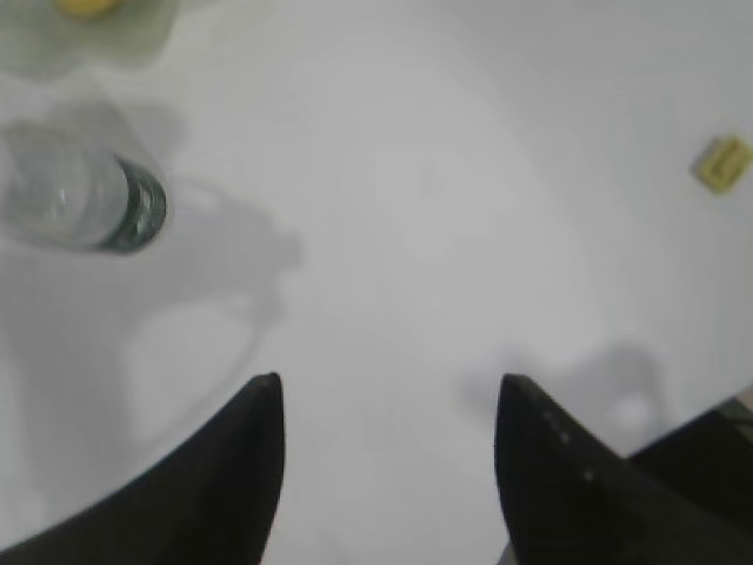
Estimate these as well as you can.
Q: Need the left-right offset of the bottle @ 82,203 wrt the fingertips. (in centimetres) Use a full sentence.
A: The horizontal offset in the image from the tool tip to the bottle @ 82,203 is 13.8 centimetres left.
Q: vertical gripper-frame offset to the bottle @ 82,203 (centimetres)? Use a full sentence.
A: To line the gripper up with the bottle @ 82,203 in its own frame, it must move 0.5 centimetres up.
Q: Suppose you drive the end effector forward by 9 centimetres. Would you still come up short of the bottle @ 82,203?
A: Yes
